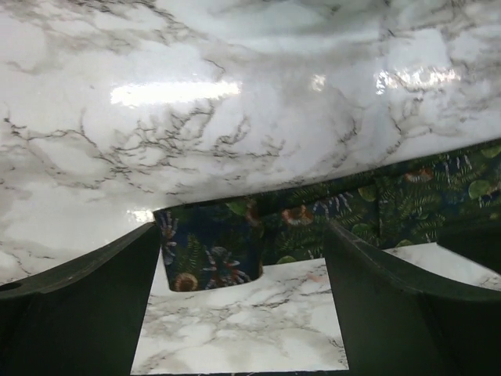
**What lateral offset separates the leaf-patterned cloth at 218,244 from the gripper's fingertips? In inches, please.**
left: 0.6

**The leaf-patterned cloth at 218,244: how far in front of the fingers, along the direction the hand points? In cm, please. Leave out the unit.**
1.5

